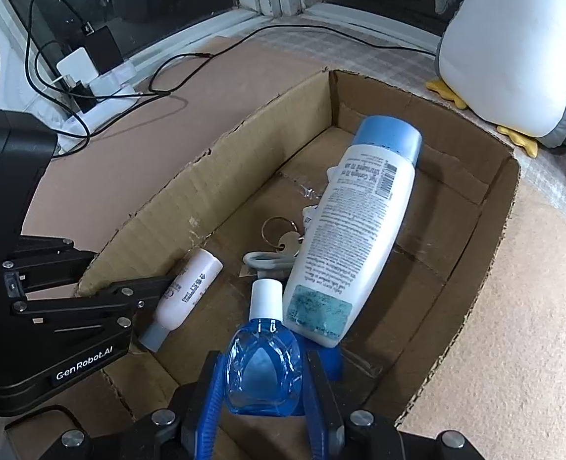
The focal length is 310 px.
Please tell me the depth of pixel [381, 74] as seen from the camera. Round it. around 34cm
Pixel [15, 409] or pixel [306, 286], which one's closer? pixel [15, 409]
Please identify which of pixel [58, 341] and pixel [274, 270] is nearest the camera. pixel [58, 341]
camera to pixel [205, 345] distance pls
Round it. around 18cm
